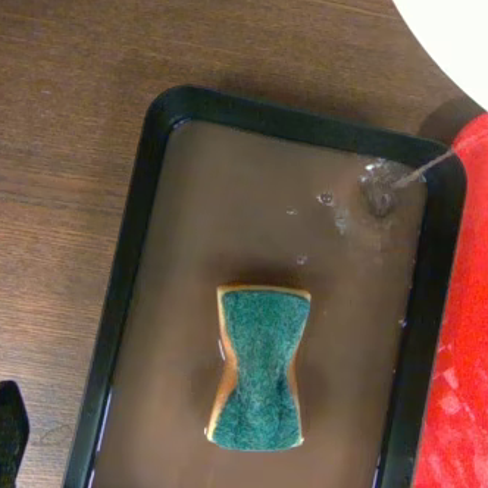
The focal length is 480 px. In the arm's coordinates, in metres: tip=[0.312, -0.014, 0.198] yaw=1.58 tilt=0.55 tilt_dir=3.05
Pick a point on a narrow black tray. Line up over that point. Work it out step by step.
Narrow black tray: pixel (185, 103)
Going straight down, the gripper lands at: (242, 323)
Offset right in the image: about -0.036 m
Offset up in the image: about 0.128 m
Image right, in the arm's axes = (cos(yaw), sin(yaw)) = (cos(1.58), sin(1.58)) = (-0.009, 1.000)
Image up, in the arm's axes = (-sin(yaw), cos(yaw)) = (-1.000, -0.009)
Move = offset right * image right + offset up * image up = -0.036 * (-0.009, 1.000) + 0.128 * (-1.000, -0.009) = (-0.128, -0.037) m
New position = tip + move = (0.312, -0.014) + (-0.128, -0.037) = (0.184, -0.051) m
Distance to move = sqrt((-0.128)^2 + (-0.037)^2) = 0.133 m
Already lined up (within 0.02 m)? 0.133 >= 0.02, so no
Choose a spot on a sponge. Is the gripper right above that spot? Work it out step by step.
Sponge: pixel (255, 424)
Going straight down, the gripper lands at: (242, 323)
Offset right in the image: about 0.008 m
Offset up in the image: about -0.055 m
Image right, in the arm's axes = (cos(yaw), sin(yaw)) = (cos(1.58), sin(1.58)) = (-0.009, 1.000)
Image up, in the arm's axes = (-sin(yaw), cos(yaw)) = (-1.000, -0.009)
Move = offset right * image right + offset up * image up = 0.008 * (-0.009, 1.000) + (-0.055) * (-1.000, -0.009) = (0.055, 0.008) m
New position = tip + move = (0.312, -0.014) + (0.055, 0.008) = (0.367, -0.006) m
Distance to move = sqrt(0.055^2 + 0.008^2) = 0.056 m
Lined up (within 0.02 m)? 0.056 >= 0.02, so no
